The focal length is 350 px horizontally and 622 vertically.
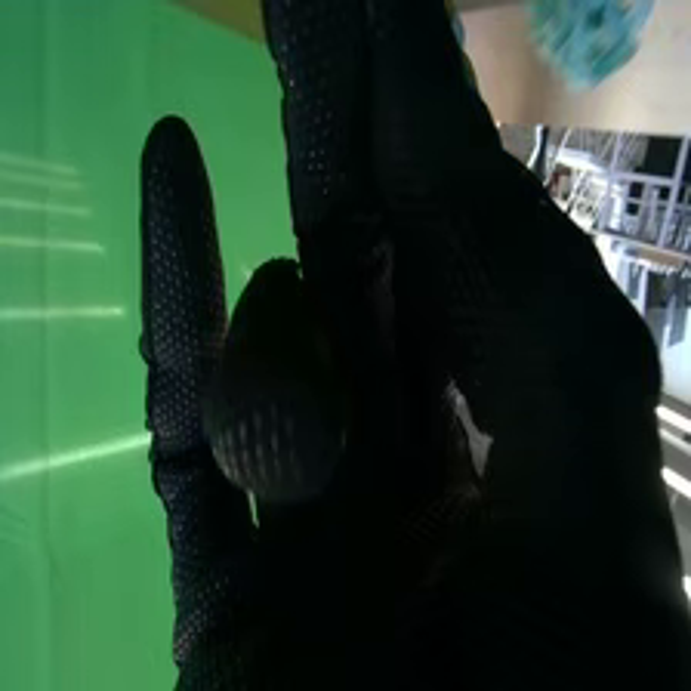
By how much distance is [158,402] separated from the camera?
0.104 metres

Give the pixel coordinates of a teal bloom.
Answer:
(593,32)

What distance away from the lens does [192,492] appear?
0.346ft
